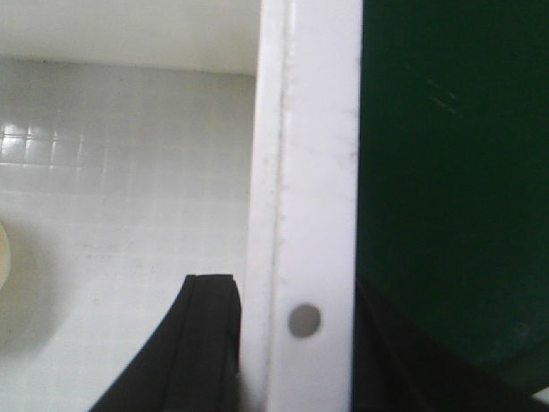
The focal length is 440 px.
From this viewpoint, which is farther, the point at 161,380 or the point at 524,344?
the point at 524,344

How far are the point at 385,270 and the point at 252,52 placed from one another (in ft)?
0.610

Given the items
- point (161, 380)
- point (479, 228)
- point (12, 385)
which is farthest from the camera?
point (479, 228)

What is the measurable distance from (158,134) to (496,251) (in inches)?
10.43

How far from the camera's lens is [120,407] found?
0.070 m

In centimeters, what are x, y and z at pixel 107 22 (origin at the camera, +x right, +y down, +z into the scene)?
(-9.4, -10.4, 24.8)

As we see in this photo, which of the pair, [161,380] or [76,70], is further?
[76,70]

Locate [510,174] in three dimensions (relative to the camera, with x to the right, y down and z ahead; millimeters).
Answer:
(185, -25, 352)

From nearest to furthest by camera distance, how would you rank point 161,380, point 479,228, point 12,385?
1. point 161,380
2. point 12,385
3. point 479,228

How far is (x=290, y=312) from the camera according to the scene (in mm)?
81

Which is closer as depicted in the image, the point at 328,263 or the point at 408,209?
the point at 328,263

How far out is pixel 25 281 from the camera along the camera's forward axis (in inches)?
11.51

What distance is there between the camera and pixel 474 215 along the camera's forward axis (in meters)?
0.347

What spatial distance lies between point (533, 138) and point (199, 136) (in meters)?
0.267

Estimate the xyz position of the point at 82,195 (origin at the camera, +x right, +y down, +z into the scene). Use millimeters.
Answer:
(-129, -7, 300)

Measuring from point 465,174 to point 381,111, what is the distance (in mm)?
82

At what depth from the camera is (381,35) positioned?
1.186 feet

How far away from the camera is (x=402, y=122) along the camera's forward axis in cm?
35.1

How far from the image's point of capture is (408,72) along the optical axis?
1.174 ft

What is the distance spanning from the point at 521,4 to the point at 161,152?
1.036 feet

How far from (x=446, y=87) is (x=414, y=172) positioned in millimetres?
74

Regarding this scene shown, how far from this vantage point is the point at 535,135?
0.364m

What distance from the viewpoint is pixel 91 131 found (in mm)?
305
